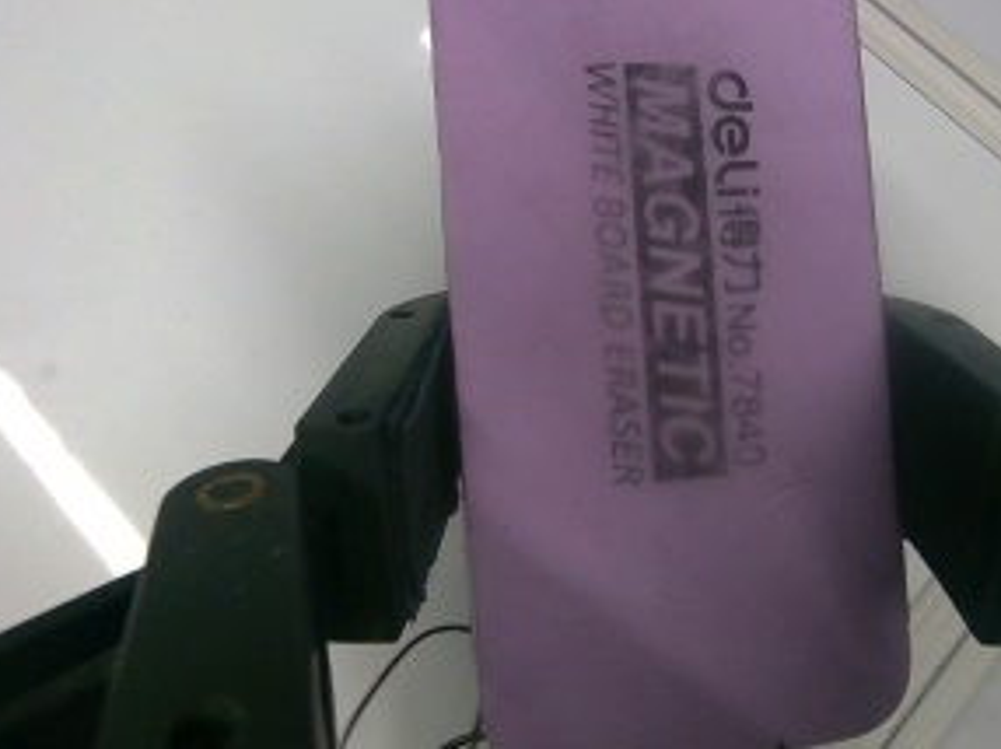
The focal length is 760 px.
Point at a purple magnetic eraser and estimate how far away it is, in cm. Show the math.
Pixel: (666, 271)
Edge pixels: (458, 339), (880, 308)
Apparent span = sqrt((880 - 458)**2 + (339 - 308)**2) = 423 px
Physical span ~ 4.3 cm
Distance from the camera = focal length * physical span / apparent span = 760 * 4.3 / 423 = 7.7 cm
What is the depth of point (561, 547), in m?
0.076
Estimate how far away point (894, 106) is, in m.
0.173
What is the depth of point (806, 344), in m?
0.077
